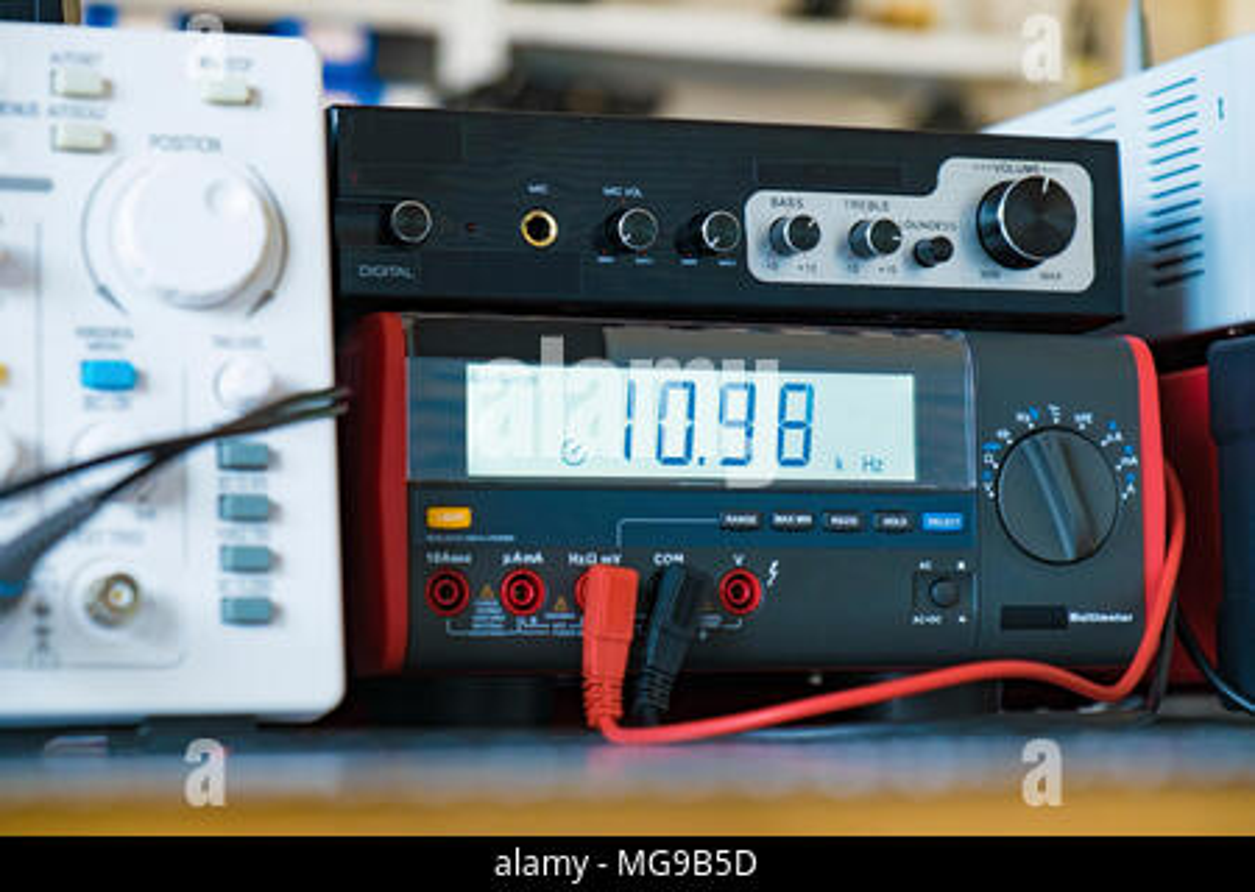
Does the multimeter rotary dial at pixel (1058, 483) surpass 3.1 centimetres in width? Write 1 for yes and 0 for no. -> 1
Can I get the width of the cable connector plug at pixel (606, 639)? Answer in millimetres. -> 13 millimetres
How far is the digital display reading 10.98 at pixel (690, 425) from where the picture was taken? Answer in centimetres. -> 71.8 centimetres
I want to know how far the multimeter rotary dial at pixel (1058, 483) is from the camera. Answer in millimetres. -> 735 millimetres
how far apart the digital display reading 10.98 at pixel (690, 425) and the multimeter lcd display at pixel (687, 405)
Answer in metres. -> 0.006 metres
